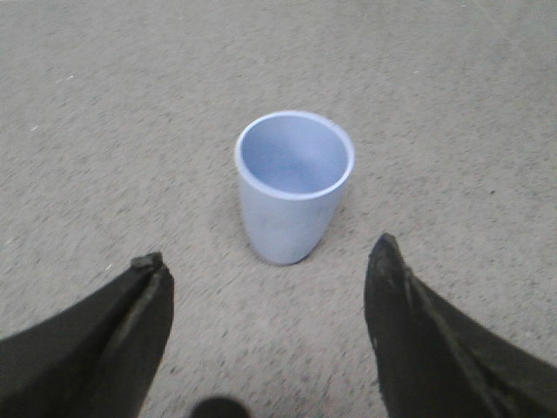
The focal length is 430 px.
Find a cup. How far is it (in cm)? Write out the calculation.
Position in the image: (292, 156)
Opposite edges: (288, 111), (307, 254)
Size in pixels = sqrt((307 - 288)**2 + (254 - 111)**2) = 144 px
Actual size ~ 11.2 cm
Depth = focal length * actual size / size in pixels = 430 * 11.2 / 144 = 33.4 cm
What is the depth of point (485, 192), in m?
0.409
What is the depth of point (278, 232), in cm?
29.6
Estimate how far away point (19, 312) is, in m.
0.312
